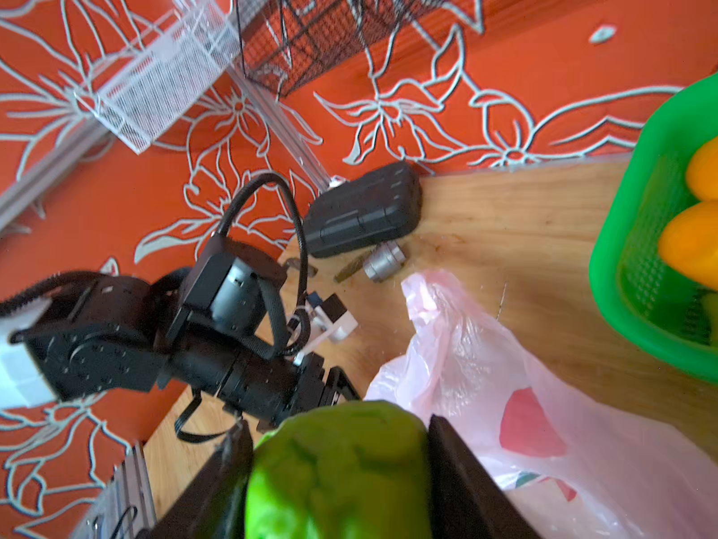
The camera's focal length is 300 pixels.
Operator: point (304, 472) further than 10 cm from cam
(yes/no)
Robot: no
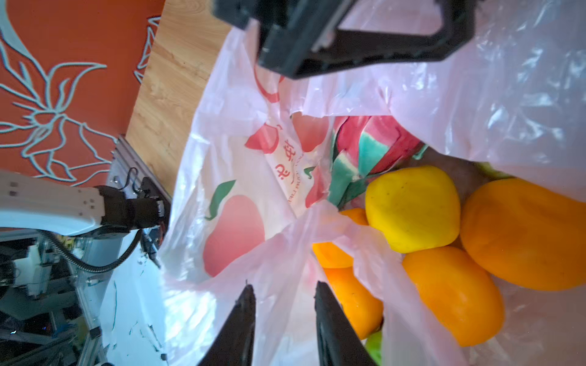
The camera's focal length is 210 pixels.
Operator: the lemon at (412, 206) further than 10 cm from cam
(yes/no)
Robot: yes
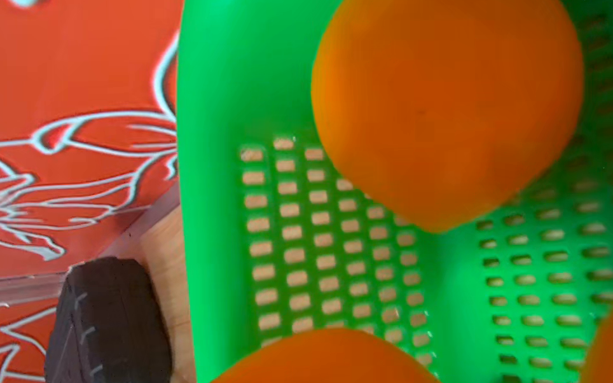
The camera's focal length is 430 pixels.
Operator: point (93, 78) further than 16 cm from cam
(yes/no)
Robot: yes
